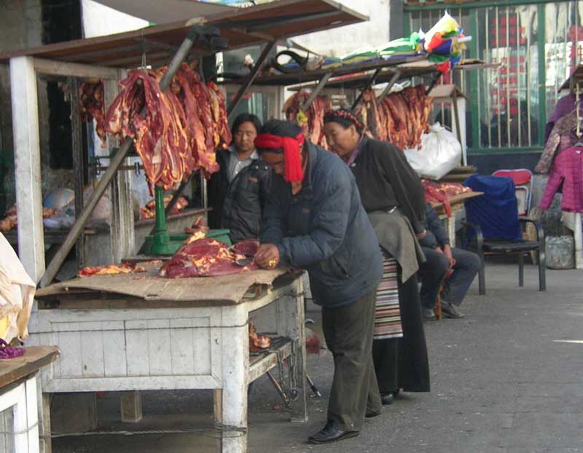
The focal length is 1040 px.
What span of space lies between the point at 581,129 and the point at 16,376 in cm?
1008

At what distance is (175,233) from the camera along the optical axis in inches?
309

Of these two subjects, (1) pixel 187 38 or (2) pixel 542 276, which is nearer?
(1) pixel 187 38

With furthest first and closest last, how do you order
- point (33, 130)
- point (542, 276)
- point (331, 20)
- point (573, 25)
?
point (573, 25) → point (542, 276) → point (331, 20) → point (33, 130)

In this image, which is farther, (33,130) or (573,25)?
(573,25)

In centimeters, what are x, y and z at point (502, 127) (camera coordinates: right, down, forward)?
(289, -135, 1421)

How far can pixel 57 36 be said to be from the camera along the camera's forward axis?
29.1 ft

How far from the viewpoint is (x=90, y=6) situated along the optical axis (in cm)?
892

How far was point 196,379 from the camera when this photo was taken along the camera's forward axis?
4.90 metres

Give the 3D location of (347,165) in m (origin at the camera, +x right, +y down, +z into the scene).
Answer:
(0.32, -0.35, 5.91)

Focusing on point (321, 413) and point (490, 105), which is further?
point (490, 105)

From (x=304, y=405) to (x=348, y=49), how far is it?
8.69 metres

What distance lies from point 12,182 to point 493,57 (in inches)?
308

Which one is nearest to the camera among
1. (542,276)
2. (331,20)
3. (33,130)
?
(33,130)

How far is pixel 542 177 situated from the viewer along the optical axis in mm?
13320

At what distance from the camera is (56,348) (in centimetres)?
380

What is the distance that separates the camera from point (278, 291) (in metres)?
5.66

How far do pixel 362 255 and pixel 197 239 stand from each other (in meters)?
0.99

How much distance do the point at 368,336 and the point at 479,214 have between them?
18.3 ft

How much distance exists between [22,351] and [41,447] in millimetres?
1524

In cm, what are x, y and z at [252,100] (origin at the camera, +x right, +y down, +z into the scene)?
(-48, -154, 1272)

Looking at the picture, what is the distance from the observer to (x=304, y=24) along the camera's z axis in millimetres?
6293

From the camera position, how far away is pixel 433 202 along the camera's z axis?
1009 cm
